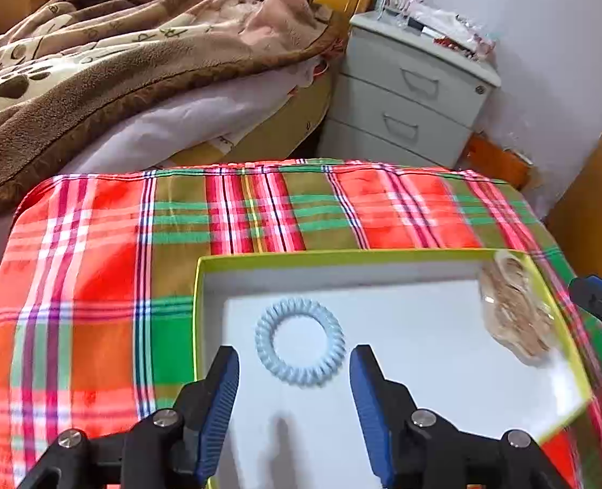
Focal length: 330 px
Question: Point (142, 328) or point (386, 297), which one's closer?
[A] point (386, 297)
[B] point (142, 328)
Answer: B

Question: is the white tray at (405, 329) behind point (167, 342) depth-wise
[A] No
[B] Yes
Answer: B

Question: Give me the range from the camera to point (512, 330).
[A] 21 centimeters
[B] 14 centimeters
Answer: A

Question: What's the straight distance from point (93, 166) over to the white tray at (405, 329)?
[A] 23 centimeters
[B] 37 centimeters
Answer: B

